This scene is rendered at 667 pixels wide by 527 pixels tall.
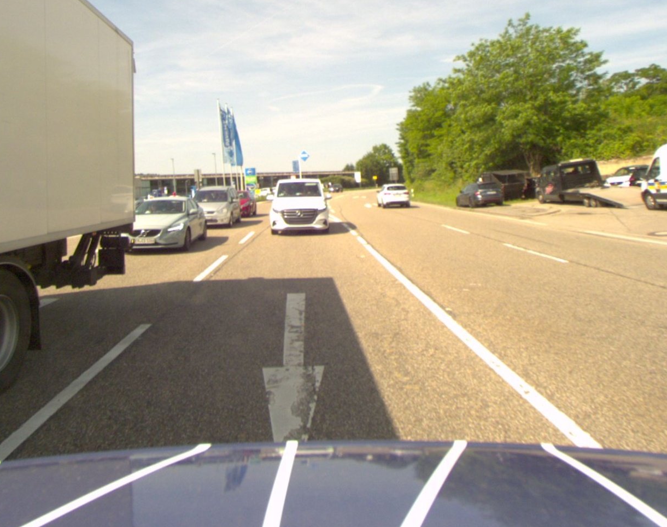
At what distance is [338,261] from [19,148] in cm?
795

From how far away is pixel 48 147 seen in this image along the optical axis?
4215 millimetres

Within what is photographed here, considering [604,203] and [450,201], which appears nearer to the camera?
[604,203]

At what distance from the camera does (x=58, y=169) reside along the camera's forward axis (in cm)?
449

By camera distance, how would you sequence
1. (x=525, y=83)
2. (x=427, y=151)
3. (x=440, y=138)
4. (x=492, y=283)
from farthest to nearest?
(x=427, y=151) > (x=440, y=138) > (x=525, y=83) > (x=492, y=283)

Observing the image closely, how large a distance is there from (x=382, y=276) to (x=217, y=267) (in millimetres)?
3643

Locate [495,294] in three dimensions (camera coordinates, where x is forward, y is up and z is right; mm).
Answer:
(7974, -418, 2407)

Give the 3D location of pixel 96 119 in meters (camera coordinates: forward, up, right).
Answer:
(5.24, 1.61, -2.70)

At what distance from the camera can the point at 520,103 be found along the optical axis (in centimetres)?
3457

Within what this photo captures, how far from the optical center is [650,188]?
1916 centimetres

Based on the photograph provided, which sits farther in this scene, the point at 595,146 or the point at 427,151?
the point at 427,151

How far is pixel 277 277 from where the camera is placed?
367 inches

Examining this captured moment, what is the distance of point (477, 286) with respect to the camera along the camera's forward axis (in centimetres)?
856

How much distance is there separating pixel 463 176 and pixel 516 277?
1406 inches

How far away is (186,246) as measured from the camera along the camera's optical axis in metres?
12.3

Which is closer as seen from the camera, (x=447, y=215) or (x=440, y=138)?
(x=447, y=215)

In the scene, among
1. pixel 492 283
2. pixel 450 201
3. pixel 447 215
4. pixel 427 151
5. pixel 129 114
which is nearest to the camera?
pixel 129 114

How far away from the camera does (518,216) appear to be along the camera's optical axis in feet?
73.1

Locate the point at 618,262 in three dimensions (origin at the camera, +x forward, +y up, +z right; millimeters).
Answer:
(10881, 96, 5778)

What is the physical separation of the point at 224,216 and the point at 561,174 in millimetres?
17605

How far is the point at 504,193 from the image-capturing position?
94.3 ft

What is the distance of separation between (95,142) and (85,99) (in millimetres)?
515

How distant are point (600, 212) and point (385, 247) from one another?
1294cm
